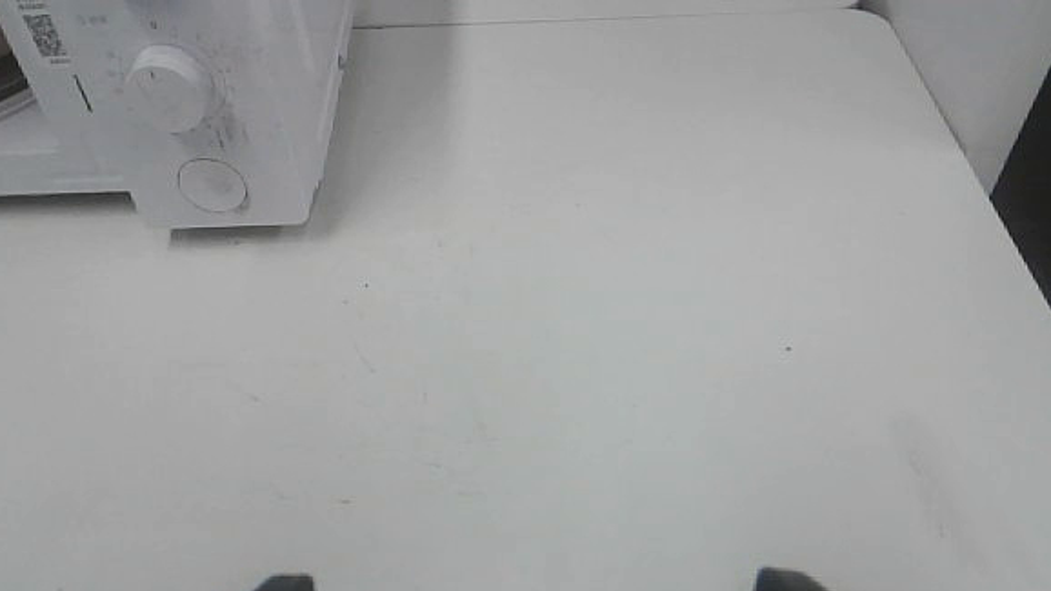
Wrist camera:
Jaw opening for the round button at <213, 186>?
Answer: ~3.6 centimeters
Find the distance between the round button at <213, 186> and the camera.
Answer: ~49.1 centimeters
